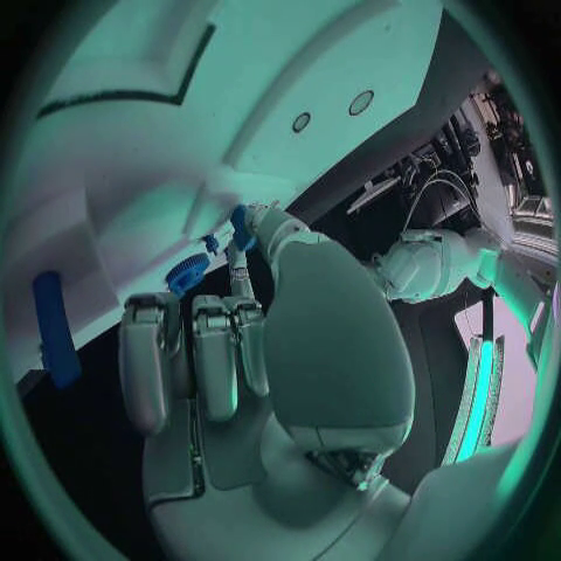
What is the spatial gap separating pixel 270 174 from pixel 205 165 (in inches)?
2.18

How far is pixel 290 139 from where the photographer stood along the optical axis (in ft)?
0.27

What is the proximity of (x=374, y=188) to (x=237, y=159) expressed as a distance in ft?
4.93

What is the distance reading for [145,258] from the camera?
100 millimetres

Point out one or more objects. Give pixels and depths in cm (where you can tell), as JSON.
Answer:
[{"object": "gear", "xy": [187, 272], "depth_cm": 16.8}, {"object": "board", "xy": [140, 175]}, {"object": "blue cylinder", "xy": [53, 329]}]

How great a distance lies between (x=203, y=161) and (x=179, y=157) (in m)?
0.01

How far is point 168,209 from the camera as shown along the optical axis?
8.0 centimetres

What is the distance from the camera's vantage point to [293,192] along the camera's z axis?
182mm

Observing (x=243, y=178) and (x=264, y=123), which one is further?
(x=243, y=178)

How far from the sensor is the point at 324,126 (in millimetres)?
86

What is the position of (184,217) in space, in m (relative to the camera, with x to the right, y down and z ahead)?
(-0.066, -0.036, 0.098)

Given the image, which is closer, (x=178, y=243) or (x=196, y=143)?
(x=196, y=143)

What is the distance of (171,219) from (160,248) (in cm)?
3.3

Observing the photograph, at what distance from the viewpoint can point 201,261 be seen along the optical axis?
180 millimetres

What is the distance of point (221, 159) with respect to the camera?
0.248 feet

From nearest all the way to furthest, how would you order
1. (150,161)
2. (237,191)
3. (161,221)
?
(150,161), (161,221), (237,191)

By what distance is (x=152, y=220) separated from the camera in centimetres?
7.5

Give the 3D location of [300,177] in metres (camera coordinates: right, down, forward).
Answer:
(0.026, -0.088, 0.152)
